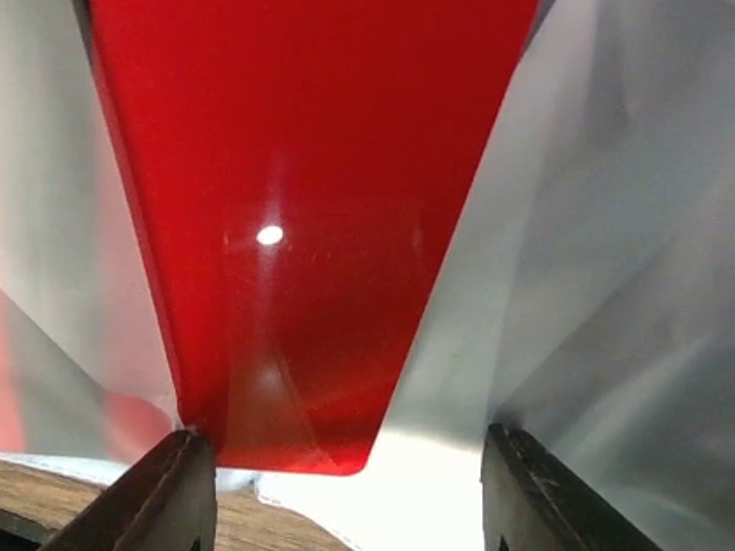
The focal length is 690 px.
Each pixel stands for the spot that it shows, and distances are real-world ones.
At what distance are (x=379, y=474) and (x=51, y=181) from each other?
2.42 inches

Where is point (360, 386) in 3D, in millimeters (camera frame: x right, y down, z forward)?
(-1, 15, 93)

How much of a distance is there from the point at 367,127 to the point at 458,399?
40 millimetres

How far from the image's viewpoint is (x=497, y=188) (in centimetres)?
7.6

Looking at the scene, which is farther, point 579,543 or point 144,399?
point 144,399

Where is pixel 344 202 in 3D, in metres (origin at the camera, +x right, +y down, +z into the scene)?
(-0.003, -0.008, 0.078)

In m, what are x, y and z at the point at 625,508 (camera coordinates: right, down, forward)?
(0.035, 0.031, 0.097)

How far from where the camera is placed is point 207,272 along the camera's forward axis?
8.5 cm

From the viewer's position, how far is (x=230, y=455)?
0.102 meters

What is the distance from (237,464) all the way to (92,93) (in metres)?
0.057

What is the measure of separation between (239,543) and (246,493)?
14 millimetres

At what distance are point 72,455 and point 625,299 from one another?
0.285 feet

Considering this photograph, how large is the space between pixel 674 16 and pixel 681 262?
0.086 feet

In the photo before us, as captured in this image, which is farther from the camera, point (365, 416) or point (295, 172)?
point (365, 416)

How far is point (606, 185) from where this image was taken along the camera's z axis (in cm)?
7.4

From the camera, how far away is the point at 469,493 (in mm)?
102

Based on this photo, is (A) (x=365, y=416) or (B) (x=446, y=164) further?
(A) (x=365, y=416)

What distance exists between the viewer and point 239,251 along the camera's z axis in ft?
0.271

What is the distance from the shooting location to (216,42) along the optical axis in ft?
0.227

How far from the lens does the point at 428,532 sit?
109mm

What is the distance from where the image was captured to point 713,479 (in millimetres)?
90
